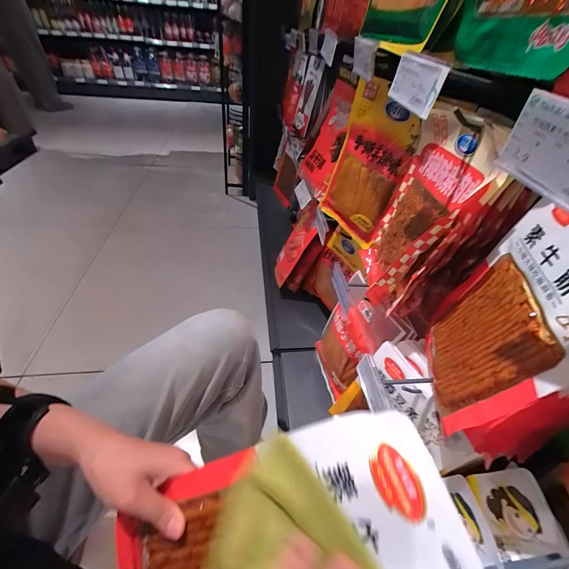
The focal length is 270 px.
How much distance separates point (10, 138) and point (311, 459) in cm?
233.0

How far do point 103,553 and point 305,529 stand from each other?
1.483 feet

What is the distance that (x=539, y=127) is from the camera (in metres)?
0.161

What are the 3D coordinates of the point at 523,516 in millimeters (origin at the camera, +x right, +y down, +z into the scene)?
(284, 276, 323)

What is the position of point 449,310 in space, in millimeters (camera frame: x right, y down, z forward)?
(220, 34, 361)

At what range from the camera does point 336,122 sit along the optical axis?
71.8cm

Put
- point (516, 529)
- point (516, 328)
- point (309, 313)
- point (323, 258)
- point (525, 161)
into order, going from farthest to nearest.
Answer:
point (309, 313) > point (323, 258) > point (516, 529) > point (516, 328) > point (525, 161)

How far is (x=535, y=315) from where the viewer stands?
238mm

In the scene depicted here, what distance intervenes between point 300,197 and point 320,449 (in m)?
0.630

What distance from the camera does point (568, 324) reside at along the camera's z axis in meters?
0.207

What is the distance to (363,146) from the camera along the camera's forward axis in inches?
20.55

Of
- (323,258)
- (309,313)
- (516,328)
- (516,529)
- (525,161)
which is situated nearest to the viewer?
(525,161)

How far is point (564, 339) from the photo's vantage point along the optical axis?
207 millimetres

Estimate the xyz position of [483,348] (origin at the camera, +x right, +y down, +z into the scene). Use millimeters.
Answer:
(205, 66, 280)

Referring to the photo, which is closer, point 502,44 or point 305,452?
point 305,452

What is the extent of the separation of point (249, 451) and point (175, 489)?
0.077 m

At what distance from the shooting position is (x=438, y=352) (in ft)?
1.146

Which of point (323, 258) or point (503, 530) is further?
point (323, 258)

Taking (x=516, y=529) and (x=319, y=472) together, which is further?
(x=516, y=529)

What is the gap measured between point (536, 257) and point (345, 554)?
0.288 metres

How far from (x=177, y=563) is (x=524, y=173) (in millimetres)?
365

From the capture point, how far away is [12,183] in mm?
1532

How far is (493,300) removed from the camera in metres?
0.289
